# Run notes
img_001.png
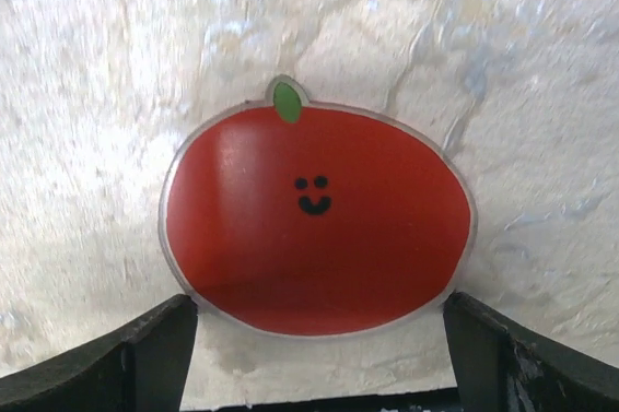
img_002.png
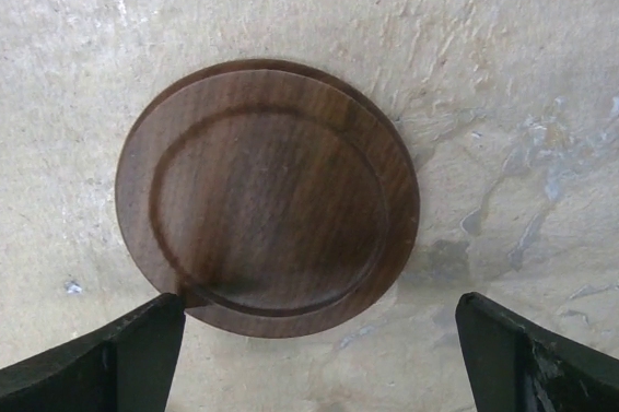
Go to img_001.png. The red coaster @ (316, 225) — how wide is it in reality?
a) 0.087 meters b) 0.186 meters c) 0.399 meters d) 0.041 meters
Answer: a
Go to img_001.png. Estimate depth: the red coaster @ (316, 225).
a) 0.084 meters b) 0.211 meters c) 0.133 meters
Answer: c
